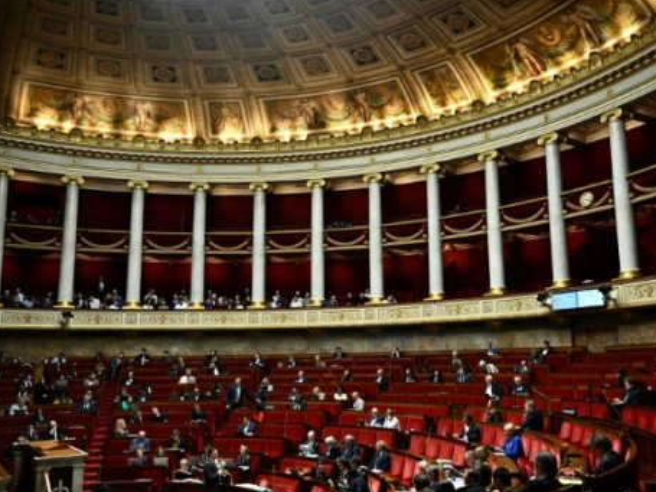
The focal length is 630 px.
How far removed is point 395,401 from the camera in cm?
1602

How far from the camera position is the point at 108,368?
2323cm

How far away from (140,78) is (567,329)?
772 inches

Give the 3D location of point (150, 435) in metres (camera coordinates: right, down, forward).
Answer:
(-4.12, 4.41, 15.17)

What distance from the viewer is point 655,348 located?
15769mm

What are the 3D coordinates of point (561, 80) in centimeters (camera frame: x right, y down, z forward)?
(776, -551, 2053)

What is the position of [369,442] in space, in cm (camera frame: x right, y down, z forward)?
(87, 403, 1304)

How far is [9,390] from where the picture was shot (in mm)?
18605

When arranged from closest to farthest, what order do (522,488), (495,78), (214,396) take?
1. (522,488)
2. (214,396)
3. (495,78)

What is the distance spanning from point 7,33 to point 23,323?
17817 mm

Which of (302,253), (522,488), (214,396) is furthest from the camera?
(302,253)

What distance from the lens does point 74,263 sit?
1067 inches

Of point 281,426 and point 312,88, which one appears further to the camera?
point 312,88

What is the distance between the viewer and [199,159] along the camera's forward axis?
27767 mm

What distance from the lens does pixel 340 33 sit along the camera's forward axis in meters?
24.7

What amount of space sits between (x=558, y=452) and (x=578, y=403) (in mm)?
3563

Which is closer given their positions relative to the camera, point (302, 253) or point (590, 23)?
point (590, 23)

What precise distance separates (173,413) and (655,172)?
50.6ft

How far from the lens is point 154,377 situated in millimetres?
21250

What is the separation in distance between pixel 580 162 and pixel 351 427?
49.1ft

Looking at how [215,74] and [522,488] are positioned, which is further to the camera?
[215,74]

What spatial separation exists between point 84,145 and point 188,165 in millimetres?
4162

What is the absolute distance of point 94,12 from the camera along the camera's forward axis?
24648mm
